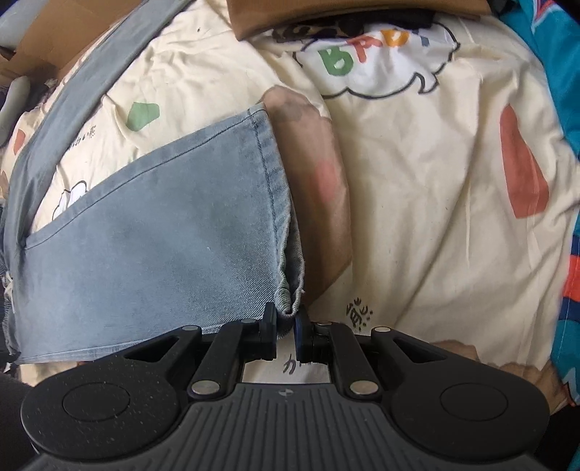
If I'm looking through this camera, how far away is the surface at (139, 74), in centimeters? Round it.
29 cm
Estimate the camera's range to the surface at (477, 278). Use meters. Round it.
0.17 m
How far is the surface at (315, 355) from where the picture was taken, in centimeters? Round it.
9 cm
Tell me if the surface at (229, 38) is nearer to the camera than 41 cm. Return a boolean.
true
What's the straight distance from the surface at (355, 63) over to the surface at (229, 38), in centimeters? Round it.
15 cm
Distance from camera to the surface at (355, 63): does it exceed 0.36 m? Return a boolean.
false
